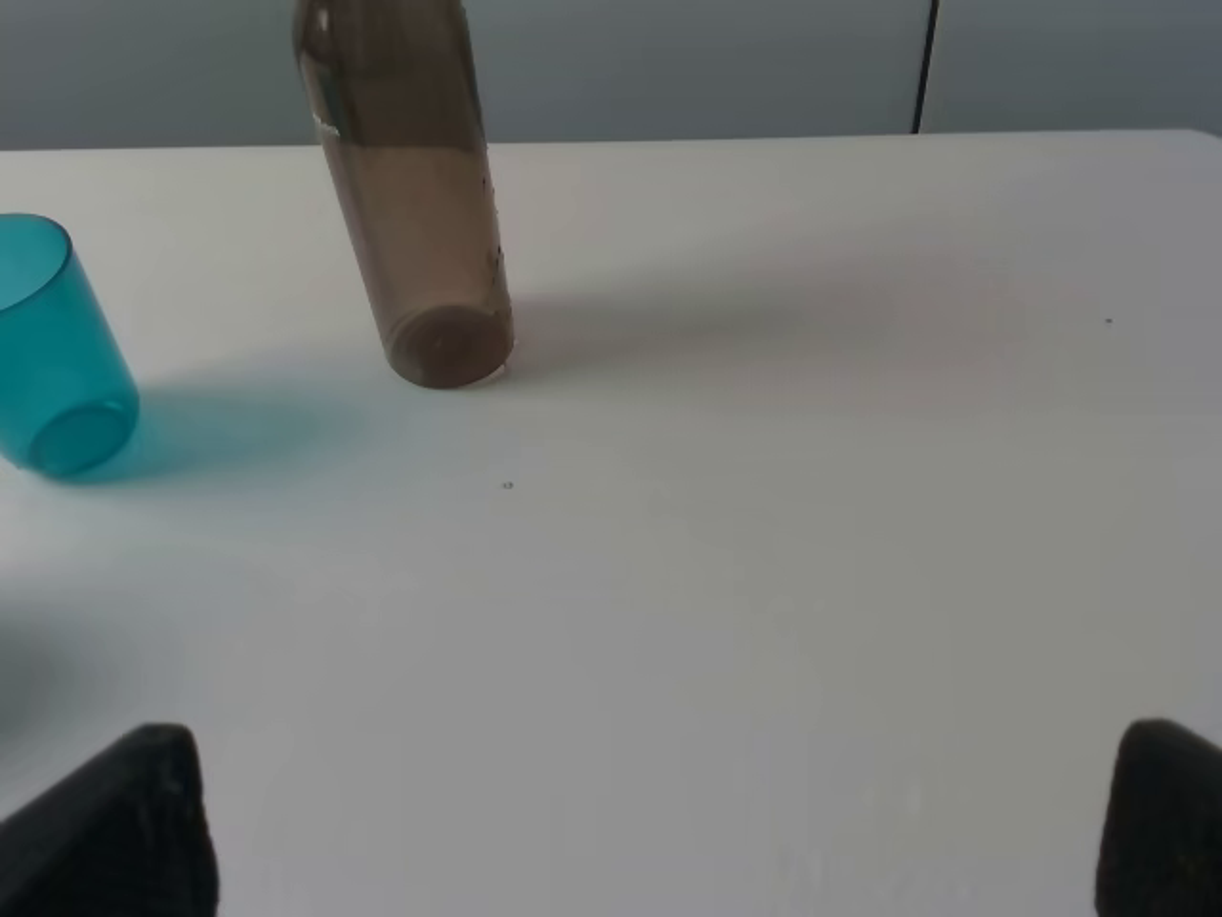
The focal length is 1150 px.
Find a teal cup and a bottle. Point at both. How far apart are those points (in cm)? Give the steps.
Teal cup: pixel (58, 344), depth ≈ 43.2 cm
Bottle: pixel (405, 191), depth ≈ 42.4 cm
Offset in the image plane ≈ 14.1 cm
Depth offset = 43.2 − 42.4 = 0.8 cm
Total distance = √(offset in the image plane² + depth offset²) = √(14.1² + 0.8²) = 14.1 cm
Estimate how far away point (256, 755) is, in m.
0.383
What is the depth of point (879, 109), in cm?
78.7
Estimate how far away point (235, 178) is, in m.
0.622
